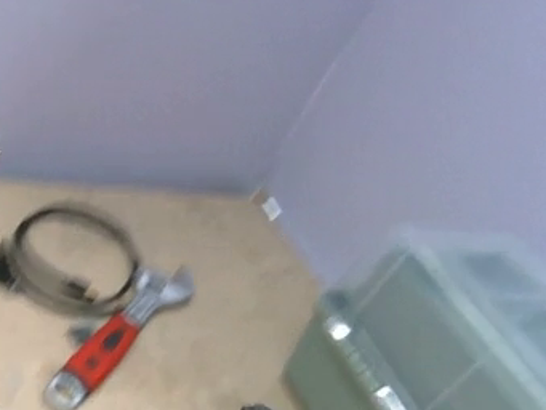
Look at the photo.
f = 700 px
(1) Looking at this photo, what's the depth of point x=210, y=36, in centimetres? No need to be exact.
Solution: Roughly 84cm
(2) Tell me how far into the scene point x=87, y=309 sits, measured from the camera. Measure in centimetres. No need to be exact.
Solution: Roughly 67cm
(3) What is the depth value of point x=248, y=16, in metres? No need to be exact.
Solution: Roughly 0.85m
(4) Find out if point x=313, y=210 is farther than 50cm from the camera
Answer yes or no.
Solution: Yes
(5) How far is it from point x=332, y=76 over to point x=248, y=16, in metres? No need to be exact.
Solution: Roughly 0.17m
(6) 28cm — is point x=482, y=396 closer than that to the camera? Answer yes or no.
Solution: No
